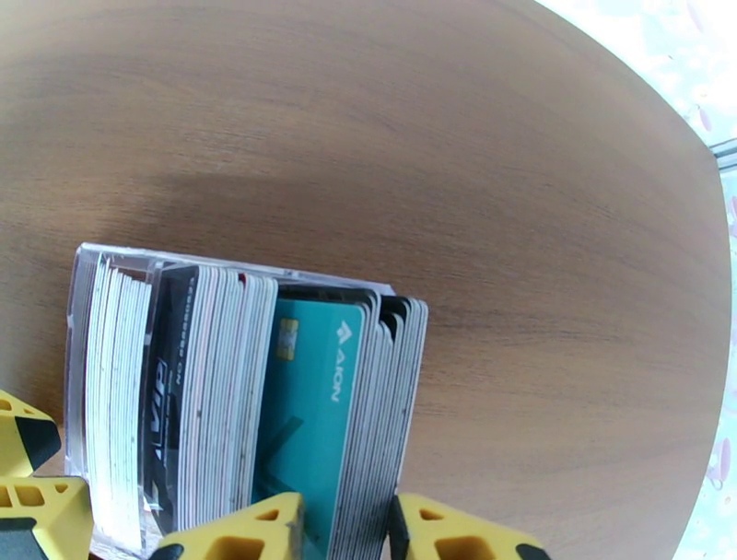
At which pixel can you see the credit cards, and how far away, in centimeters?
(310, 414), 9.0 centimeters

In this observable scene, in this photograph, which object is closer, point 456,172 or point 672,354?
point 456,172

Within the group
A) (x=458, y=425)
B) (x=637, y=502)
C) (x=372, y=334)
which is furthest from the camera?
(x=637, y=502)

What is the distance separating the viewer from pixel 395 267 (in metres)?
0.17

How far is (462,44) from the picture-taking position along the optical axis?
0.18 m

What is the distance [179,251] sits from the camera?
0.482ft

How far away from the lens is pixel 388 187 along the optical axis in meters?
0.17

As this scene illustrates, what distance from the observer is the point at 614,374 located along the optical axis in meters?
0.21

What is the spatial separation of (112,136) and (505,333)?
214 mm

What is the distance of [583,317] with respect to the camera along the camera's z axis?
0.20 meters

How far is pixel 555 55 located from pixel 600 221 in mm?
125

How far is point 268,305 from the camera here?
94 millimetres

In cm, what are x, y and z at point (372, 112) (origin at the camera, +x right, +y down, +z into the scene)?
(0.4, -9.1, 16.8)

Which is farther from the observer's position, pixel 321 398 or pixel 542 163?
pixel 542 163

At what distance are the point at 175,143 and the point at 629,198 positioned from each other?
0.927 feet

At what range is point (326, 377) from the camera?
0.291 ft

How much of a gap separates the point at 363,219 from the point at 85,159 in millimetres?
137

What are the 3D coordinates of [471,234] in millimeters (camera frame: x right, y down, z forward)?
(52, -33, 180)
